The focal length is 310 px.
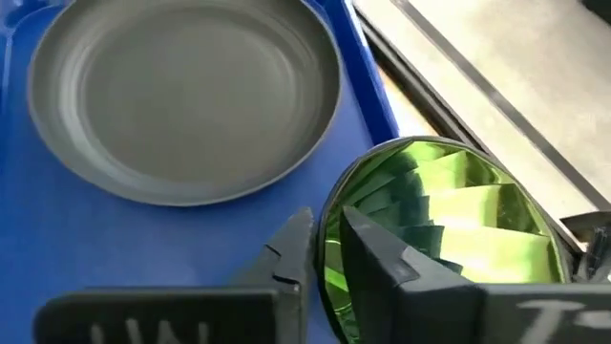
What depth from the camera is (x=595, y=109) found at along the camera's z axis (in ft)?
5.195

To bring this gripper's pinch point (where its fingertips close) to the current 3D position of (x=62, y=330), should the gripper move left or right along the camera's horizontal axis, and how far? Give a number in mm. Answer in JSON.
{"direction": "left", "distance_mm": 38}

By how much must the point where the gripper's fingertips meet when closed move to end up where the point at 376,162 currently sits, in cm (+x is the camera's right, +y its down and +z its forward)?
(1.7, -2.2, 1.1)

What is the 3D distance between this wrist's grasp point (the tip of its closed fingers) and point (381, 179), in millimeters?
31

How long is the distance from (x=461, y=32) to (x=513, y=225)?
6.074 feet

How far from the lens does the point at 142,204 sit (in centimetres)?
24.6

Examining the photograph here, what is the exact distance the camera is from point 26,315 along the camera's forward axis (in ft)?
0.694

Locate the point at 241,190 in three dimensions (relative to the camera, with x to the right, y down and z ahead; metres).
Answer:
(-0.053, 0.015, 0.256)

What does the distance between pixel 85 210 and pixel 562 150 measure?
6.103 feet

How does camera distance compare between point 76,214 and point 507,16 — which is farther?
point 507,16

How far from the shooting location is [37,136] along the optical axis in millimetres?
255

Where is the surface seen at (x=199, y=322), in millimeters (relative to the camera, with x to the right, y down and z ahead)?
(-12, 17, 35)

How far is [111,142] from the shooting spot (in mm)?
255

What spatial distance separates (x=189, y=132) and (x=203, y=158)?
2.9 cm

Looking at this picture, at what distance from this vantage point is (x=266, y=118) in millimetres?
293

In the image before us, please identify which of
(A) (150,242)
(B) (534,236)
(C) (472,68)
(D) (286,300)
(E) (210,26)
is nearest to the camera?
(D) (286,300)

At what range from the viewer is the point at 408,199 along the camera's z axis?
12.8 cm

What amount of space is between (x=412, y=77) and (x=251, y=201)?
0.226m

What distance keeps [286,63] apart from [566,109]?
72.30 inches

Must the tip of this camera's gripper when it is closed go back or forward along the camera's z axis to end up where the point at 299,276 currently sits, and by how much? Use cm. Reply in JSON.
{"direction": "back", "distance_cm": 4.7}

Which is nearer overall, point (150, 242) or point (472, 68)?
point (150, 242)

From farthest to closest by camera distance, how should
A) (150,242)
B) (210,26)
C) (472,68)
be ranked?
(472,68) > (210,26) > (150,242)

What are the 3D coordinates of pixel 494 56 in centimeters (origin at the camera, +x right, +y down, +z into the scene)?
(98.4, -60.1, 161.0)

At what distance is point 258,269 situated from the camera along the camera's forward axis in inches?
2.53

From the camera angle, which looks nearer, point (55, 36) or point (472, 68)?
point (55, 36)

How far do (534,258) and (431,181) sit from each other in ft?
0.157

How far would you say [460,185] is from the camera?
12.9 cm
